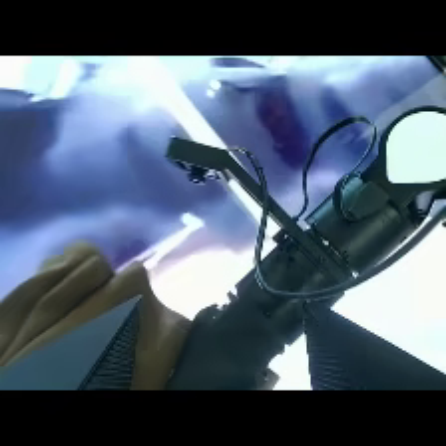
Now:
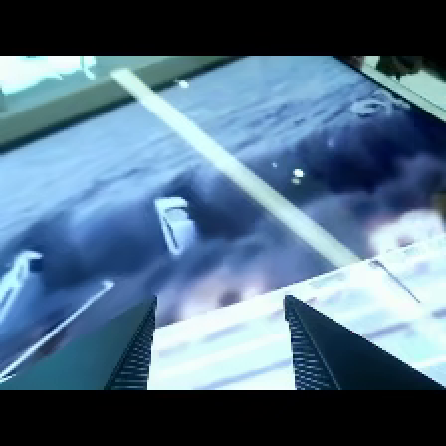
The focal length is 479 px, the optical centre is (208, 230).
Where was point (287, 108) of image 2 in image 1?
out of view
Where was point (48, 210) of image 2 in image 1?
out of view
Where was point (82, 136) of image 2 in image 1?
out of view
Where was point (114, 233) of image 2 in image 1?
out of view
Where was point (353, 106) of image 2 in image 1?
out of view
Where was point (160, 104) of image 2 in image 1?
out of view
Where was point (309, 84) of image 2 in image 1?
out of view
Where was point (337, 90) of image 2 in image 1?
out of view
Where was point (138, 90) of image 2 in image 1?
out of view
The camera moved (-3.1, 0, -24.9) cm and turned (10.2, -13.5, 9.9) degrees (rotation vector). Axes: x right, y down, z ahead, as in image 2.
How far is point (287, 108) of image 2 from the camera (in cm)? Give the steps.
Same point in image 1: out of view, so can't triangulate
Depth ≈ 85.2 cm
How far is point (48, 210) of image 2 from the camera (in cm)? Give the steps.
Same point in image 1: out of view, so can't triangulate
Depth ≈ 68.4 cm
